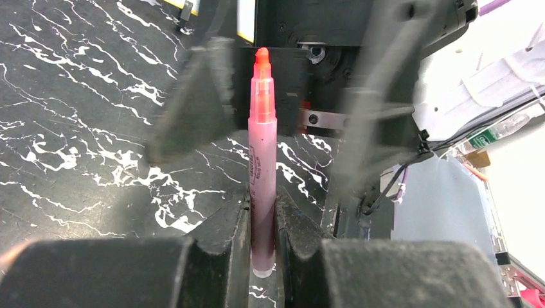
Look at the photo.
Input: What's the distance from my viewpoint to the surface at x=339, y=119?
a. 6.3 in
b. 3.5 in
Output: a
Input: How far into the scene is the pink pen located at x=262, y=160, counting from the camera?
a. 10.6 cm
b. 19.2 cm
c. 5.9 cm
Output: a
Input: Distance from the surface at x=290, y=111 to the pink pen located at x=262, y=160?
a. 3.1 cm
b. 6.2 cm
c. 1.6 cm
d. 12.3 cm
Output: b
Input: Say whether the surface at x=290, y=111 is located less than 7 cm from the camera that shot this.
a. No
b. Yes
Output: a
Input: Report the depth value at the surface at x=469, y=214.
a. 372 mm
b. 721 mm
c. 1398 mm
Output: b
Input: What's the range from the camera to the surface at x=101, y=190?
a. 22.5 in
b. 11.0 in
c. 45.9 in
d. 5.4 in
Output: b
